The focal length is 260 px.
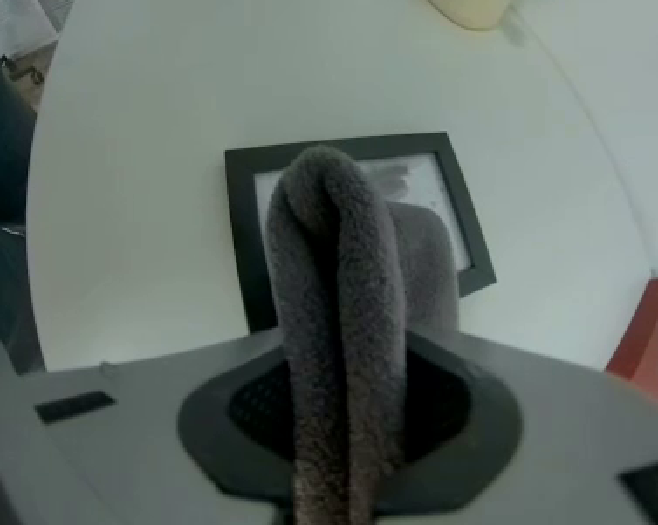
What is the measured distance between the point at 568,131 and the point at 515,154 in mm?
124

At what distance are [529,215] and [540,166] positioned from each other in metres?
0.06

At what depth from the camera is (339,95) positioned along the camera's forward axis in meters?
0.16

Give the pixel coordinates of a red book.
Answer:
(651, 342)

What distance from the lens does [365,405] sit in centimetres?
7.5

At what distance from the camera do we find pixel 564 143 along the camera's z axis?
203 millimetres

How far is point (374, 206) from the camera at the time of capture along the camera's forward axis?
0.07 meters

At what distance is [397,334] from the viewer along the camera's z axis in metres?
0.07

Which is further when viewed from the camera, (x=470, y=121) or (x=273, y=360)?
(x=470, y=121)

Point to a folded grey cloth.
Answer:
(335, 325)

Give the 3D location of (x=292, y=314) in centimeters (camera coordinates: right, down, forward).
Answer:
(-1.1, 1.6, 8.2)

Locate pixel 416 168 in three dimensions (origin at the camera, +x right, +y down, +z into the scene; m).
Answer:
(0.058, -0.061, 0.159)

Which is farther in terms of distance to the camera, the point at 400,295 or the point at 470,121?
the point at 470,121

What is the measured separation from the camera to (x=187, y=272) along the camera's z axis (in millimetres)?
140

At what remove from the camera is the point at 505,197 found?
179mm

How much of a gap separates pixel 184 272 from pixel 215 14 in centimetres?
20.7

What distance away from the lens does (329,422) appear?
8.3cm

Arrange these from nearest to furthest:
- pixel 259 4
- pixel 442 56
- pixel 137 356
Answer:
pixel 137 356 → pixel 259 4 → pixel 442 56

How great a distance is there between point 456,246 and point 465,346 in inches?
3.82
